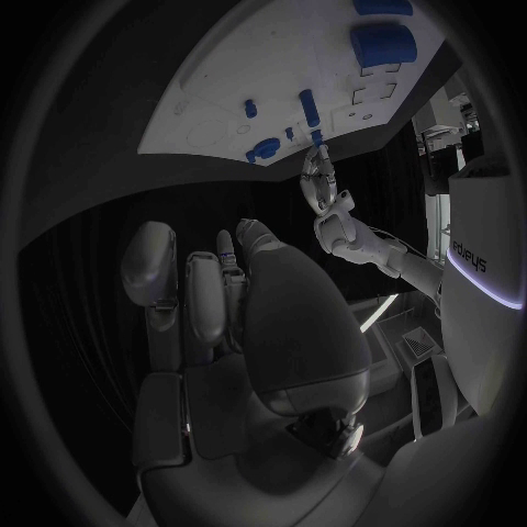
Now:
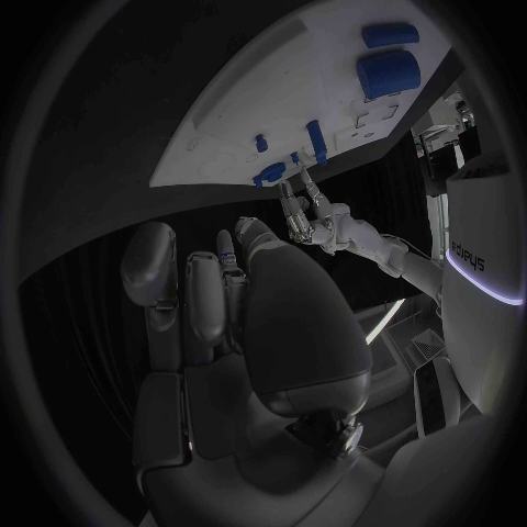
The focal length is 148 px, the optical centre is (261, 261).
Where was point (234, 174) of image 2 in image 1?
[226, 146]
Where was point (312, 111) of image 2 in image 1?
[304, 79]
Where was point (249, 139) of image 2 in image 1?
[239, 105]
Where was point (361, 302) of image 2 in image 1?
[354, 293]
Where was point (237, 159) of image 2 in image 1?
[228, 129]
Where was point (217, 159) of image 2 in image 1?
[207, 127]
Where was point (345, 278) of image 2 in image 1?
[339, 267]
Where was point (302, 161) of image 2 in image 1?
[297, 140]
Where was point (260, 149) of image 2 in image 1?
[249, 114]
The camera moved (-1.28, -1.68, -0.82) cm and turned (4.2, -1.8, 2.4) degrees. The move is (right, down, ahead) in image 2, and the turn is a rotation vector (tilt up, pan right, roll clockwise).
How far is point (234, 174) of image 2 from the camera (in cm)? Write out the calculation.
In image 1: (226, 146)
Lens distortion: too large to triangulate
Depth: about 25.9 cm
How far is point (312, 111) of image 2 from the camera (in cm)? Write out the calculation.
In image 1: (304, 79)
Lens distortion: too large to triangulate
Depth: about 12.5 cm
